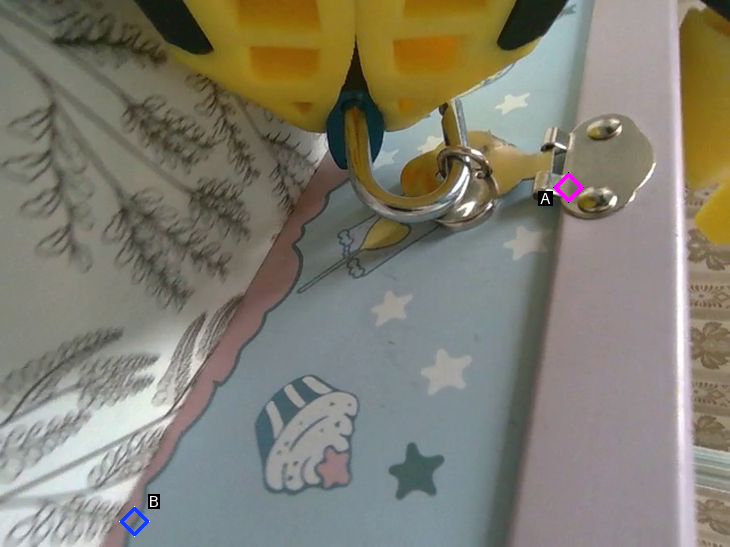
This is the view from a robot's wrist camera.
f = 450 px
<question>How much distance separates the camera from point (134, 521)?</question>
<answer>I'd estimate 6.9 cm.</answer>
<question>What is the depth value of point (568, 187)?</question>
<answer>Depth: 7.8 cm.</answer>
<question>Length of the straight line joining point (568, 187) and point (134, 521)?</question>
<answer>They're about 9.1 cm apart.</answer>
